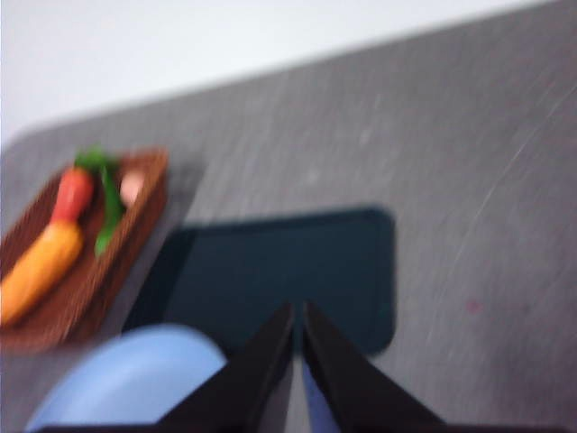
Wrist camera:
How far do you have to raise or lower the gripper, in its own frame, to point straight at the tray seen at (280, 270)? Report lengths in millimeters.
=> Shift 124 millimetres down.
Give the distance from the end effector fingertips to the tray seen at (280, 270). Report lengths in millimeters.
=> About 279 millimetres straight-line.
